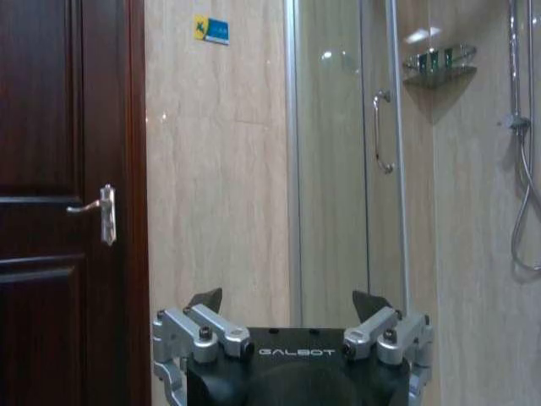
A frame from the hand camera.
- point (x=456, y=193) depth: 1313 mm
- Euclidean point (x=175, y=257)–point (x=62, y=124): 471 mm
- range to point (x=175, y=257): 895 mm
